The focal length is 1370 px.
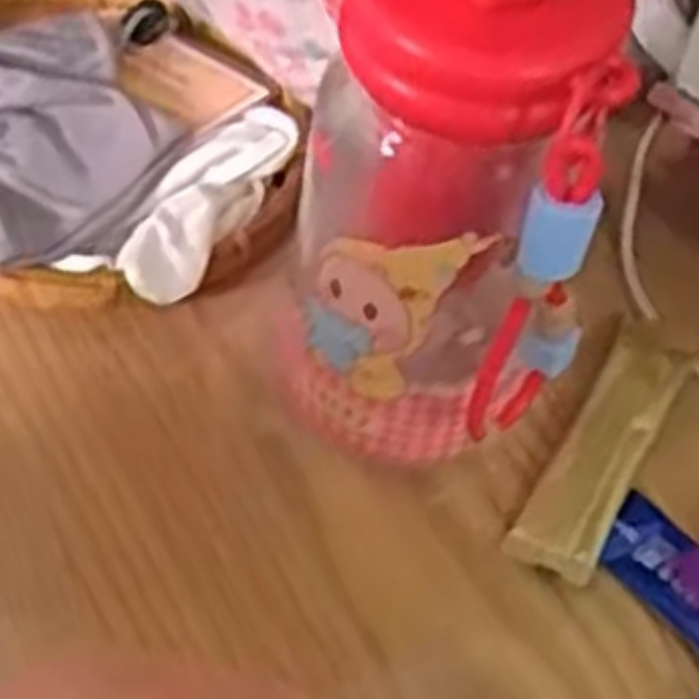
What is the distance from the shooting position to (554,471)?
0.42m

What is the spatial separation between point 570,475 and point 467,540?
0.04 meters

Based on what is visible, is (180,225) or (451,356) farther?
(180,225)

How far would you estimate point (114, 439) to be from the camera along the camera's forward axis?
1.492ft

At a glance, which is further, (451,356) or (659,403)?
(659,403)

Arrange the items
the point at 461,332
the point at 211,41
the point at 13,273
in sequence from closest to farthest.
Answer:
the point at 461,332
the point at 13,273
the point at 211,41

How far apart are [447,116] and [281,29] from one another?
0.480 feet

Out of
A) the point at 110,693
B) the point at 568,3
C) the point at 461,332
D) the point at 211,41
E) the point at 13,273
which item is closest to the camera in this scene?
the point at 110,693

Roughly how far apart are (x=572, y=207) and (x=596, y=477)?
12.4 centimetres

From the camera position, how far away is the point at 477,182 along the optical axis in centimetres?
34.3

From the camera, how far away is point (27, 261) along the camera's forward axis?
423mm

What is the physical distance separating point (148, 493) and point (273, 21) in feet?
0.53

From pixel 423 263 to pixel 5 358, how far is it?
0.17 meters

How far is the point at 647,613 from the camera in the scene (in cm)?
40.1

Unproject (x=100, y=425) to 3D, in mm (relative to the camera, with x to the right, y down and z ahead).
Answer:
(-83, 25, 454)

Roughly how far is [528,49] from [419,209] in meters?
0.06

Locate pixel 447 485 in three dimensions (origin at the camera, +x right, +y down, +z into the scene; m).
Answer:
(0.030, 0.042, 0.428)

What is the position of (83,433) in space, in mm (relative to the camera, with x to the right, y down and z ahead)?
(-88, 28, 453)

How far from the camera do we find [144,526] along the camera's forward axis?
45.2 cm

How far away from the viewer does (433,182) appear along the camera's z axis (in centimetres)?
34.3

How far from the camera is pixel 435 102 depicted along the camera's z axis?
1.046ft

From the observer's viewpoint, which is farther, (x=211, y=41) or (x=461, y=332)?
(x=211, y=41)

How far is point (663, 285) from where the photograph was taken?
0.47 metres
